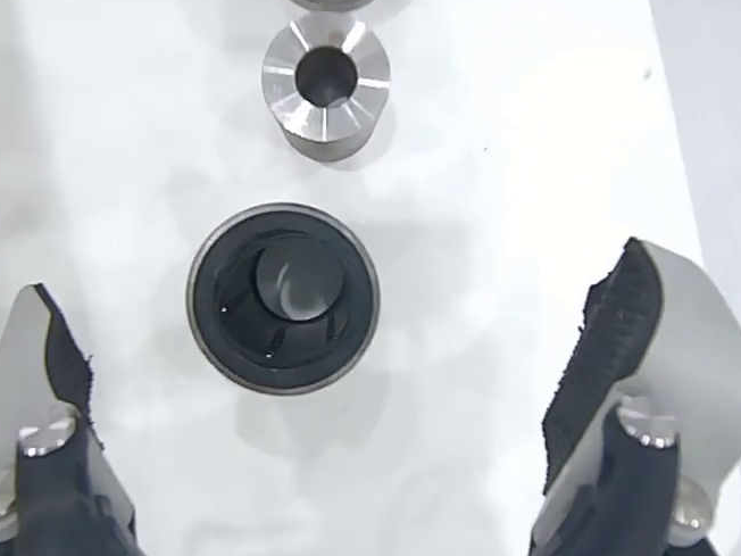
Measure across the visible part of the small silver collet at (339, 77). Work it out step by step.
Real size ≈ 3.8 cm
Edges: (272, 116), (385, 52)
Size in pixels = √((385 − 272)² + (116 − 52)²) = 130 px
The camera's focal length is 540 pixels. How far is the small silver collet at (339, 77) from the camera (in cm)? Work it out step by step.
Depth = focal length × real size ÷ size in pixels = 540 × 3.8 ÷ 130 = 15.8 cm
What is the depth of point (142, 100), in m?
0.206
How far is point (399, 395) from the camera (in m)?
0.211
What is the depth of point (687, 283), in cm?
9.0
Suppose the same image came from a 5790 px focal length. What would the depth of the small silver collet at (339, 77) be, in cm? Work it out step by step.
Depth = focal length × real size ÷ size in pixels = 5790 × 3.8 ÷ 130 = 169.2 cm
